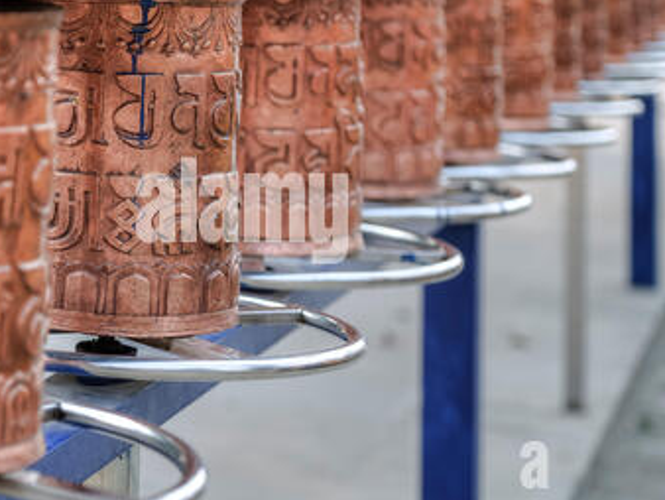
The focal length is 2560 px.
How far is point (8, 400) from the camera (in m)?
2.45
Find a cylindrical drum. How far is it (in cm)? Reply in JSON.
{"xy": [144, 156], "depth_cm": 282.9}
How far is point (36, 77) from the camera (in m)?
2.39
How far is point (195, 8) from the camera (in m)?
2.81
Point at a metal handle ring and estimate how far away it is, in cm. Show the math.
Position in the image: (219, 355)
Edge pixels: (46, 367), (364, 339)
Span in the image = √((364 − 46)² + (367 − 339)²) = 319 px
True span ≈ 35.3 cm
Depth = focal length × true span / span in the image = 2560 × 35.3 / 319 = 283.3 cm
